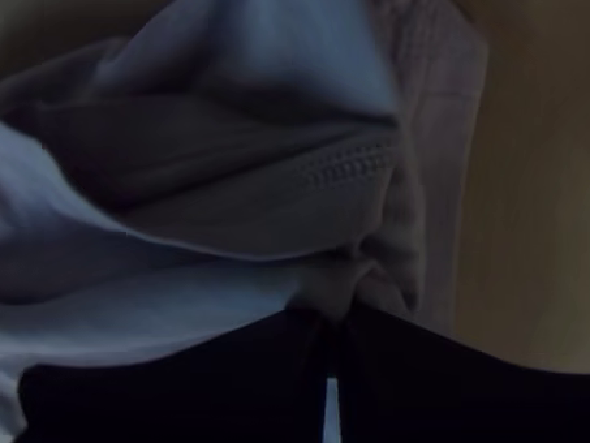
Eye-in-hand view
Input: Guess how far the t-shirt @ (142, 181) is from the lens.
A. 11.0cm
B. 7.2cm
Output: A
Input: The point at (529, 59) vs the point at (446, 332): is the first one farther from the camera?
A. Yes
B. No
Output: B
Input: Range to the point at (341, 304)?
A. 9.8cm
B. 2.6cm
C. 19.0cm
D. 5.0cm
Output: A
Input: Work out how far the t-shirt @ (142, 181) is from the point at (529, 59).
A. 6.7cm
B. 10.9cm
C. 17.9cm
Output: B
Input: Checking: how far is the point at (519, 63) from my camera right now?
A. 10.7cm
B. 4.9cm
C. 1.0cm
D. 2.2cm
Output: A
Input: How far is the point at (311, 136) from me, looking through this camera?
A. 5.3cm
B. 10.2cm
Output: B
